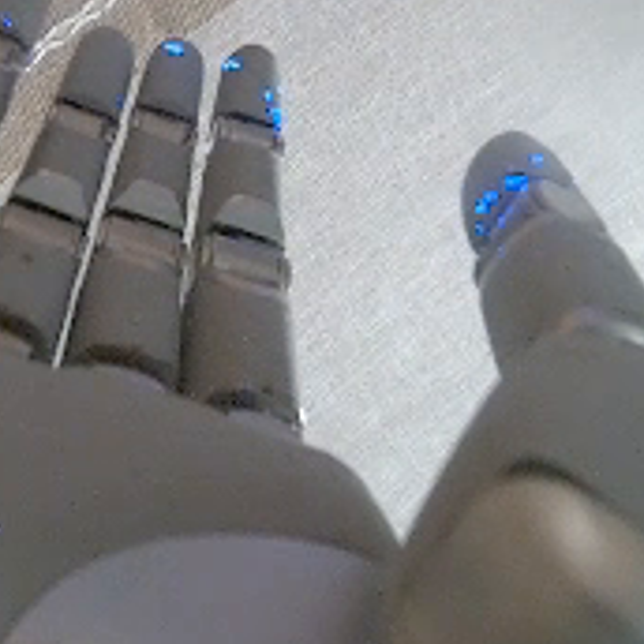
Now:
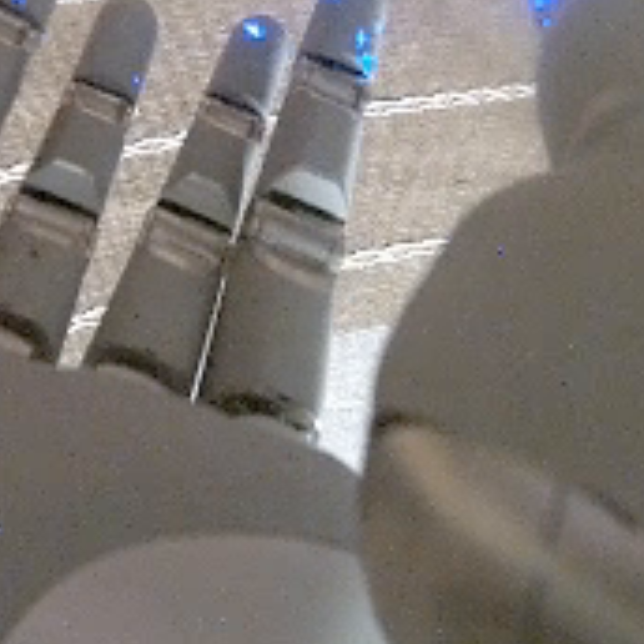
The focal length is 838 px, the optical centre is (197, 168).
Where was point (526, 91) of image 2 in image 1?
out of view
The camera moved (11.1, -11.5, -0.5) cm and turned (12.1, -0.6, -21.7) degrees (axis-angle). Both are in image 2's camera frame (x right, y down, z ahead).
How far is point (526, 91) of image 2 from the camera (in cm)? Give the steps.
In image 1: out of view, so can't triangulate
Estimated depth ≈ 66.7 cm
